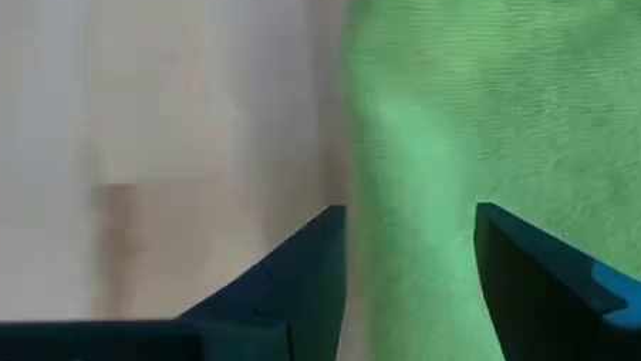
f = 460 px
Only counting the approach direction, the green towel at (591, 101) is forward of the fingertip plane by 5.0 cm.
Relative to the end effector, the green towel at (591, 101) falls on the right.
